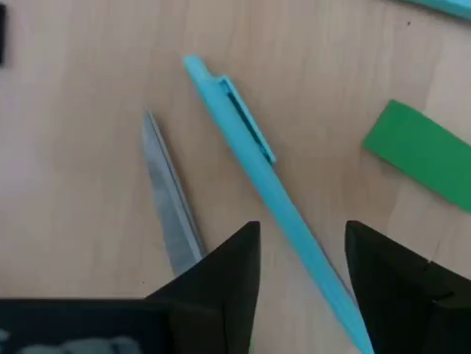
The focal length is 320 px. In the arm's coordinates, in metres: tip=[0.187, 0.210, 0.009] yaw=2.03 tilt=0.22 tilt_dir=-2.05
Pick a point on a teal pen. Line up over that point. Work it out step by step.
Teal pen: at (261, 168)
Going straight down, the gripper lands at: (303, 218)
Error right in the picture ≈ -0.016 m
Error up in the picture ≈ 0.019 m
Picture right, in the arm's axes = (cos(yaw), sin(yaw)) = (cos(2.03), sin(2.03)) = (-0.443, 0.896)
Picture up, in the arm's axes = (-sin(yaw), cos(yaw)) = (-0.896, -0.443)
Move = error right * picture right + error up * picture up = -0.016 * (-0.443, 0.896) + 0.019 * (-0.896, -0.443) = (-0.010, -0.023) m
Target = tip + move = (0.187, 0.210) + (-0.010, -0.023) = (0.177, 0.187) m
Distance to move = sqrt((-0.010)^2 + (-0.023)^2) = 0.025 m
Lined up to begin with (within 0.02 m)? 0.025 >= 0.02, so no
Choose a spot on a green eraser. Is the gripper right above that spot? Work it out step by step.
Green eraser: at (436, 156)
Going straight down, the gripper lands at: (303, 218)
Error right in the picture ≈ 0.048 m
Error up in the picture ≈ 0.024 m
Picture right, in the arm's axes = (cos(yaw), sin(yaw)) = (cos(2.03), sin(2.03)) = (-0.443, 0.896)
Picture up, in the arm's axes = (-sin(yaw), cos(yaw)) = (-0.896, -0.443)
Move = error right * picture right + error up * picture up = 0.048 * (-0.443, 0.896) + 0.024 * (-0.896, -0.443) = (-0.043, 0.032) m
Target = tip + move = (0.187, 0.210) + (-0.043, 0.032) = (0.144, 0.242) m
Distance to move = sqrt((-0.043)^2 + 0.032^2) = 0.054 m
Lined up (within 0.02 m)? 0.054 >= 0.02, so no
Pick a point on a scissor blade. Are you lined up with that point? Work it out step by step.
Scissor blade: at (173, 212)
Going straight down, the gripper lands at: (303, 218)
Error right in the picture ≈ -0.052 m
Error up in the picture ≈ 0.000 m
Picture right, in the arm's axes = (cos(yaw), sin(yaw)) = (cos(2.03), sin(2.03)) = (-0.443, 0.896)
Picture up, in the arm's axes = (-sin(yaw), cos(yaw)) = (-0.896, -0.443)
Move = error right * picture right + error up * picture up = -0.052 * (-0.443, 0.896) + 0.000 * (-0.896, -0.443) = (0.023, -0.047) m
Target = tip + move = (0.187, 0.210) + (0.023, -0.047) = (0.210, 0.163) m
Distance to move = sqrt(0.023^2 + (-0.047)^2) = 0.052 m
Lined up (within 0.02 m)? 0.052 >= 0.02, so no
